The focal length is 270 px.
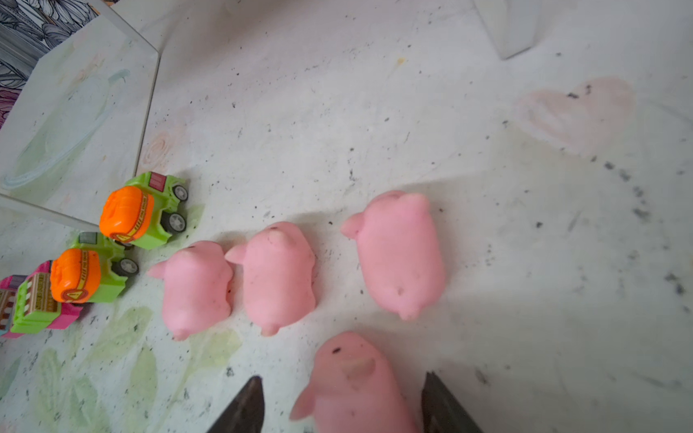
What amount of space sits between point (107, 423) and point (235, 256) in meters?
0.135

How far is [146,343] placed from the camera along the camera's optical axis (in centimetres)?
16.2

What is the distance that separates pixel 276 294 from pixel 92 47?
1.800ft

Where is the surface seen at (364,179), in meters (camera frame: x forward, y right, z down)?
(0.140, 0.009, -0.017)

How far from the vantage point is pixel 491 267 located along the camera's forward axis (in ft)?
0.336

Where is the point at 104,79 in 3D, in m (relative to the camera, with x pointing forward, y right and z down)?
(0.356, -0.309, -0.163)

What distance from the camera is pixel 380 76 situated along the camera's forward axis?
0.525 ft

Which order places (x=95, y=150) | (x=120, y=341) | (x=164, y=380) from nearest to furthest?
1. (x=164, y=380)
2. (x=120, y=341)
3. (x=95, y=150)

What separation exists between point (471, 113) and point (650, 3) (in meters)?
0.072

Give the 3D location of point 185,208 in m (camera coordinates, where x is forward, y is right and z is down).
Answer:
(0.192, -0.113, -0.005)

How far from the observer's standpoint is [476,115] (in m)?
0.127

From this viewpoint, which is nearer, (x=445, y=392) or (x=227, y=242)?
(x=445, y=392)

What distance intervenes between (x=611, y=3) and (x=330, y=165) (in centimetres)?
13.5

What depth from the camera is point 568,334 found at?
87 millimetres

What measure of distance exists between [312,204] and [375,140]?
0.046 m

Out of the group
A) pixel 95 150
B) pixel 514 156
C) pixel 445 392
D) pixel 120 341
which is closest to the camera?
pixel 445 392

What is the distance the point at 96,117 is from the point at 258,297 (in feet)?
1.186

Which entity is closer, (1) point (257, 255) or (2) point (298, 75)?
(1) point (257, 255)

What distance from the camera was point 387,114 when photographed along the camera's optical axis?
0.486 feet

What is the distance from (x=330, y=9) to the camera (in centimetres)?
20.3

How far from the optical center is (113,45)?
0.387 meters

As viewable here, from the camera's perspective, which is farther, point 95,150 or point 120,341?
point 95,150

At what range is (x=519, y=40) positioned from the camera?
0.409 ft
